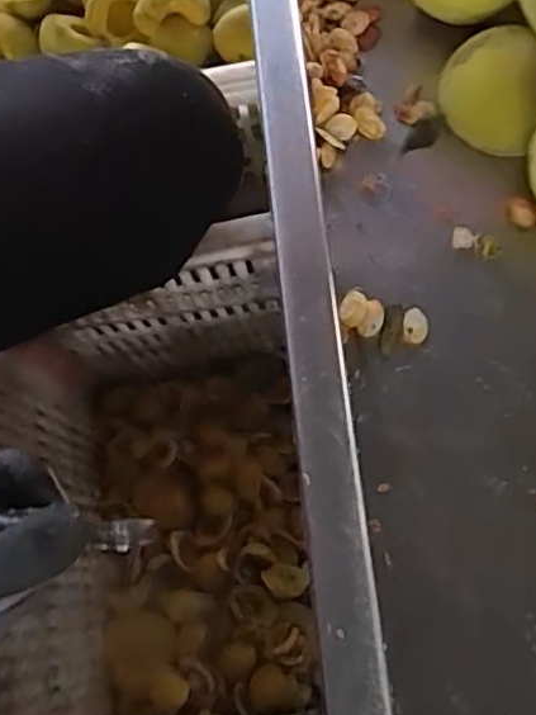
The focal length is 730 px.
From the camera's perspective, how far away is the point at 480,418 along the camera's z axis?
1.082 feet

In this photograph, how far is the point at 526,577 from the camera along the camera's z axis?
1.022ft

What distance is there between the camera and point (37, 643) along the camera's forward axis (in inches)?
20.99

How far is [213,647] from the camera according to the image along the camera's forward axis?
64.8cm

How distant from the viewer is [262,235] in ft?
1.659

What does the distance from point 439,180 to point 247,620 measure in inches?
17.30

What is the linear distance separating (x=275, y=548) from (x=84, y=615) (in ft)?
0.562

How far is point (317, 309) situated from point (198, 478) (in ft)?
1.370

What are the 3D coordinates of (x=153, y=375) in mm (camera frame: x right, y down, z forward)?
(-114, 16, 744)

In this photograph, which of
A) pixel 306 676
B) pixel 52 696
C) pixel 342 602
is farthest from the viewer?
pixel 306 676

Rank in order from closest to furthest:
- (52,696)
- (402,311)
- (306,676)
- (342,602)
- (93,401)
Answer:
(342,602) < (402,311) < (52,696) < (306,676) < (93,401)

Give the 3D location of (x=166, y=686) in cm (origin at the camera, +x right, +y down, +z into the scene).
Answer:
(-8.3, 27.1, 63.1)

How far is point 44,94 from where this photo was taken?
0.405 metres

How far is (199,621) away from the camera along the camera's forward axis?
65.7cm

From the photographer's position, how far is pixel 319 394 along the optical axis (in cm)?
28.6

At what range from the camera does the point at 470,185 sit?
362 millimetres

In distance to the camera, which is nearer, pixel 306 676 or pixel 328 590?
pixel 328 590

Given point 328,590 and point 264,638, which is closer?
point 328,590

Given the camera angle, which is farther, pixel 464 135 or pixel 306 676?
pixel 306 676

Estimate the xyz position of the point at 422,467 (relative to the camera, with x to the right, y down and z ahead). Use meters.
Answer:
(0.069, 0.048, 0.326)

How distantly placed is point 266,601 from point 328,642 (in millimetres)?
412

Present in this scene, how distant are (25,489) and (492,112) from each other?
28.1cm

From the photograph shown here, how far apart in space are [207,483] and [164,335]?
0.144 m
